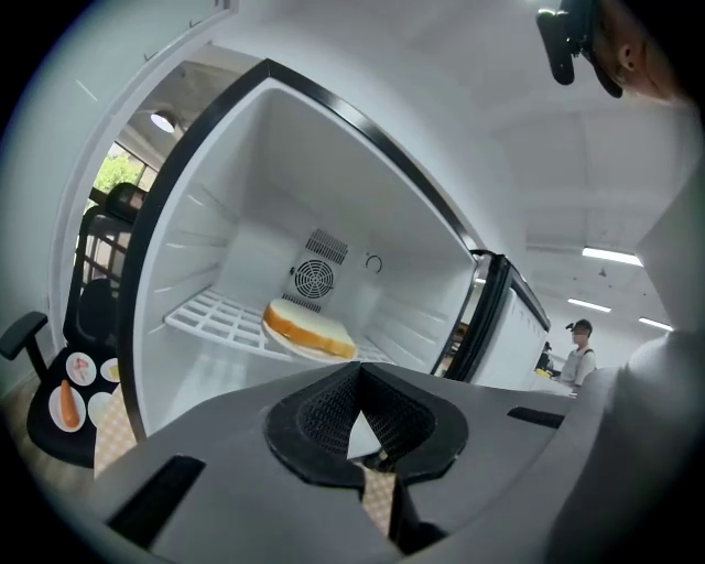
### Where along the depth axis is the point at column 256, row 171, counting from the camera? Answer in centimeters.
around 18.8 centimeters

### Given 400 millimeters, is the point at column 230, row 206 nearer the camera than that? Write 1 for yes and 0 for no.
1

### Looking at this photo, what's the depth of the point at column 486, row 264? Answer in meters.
around 0.255 meters

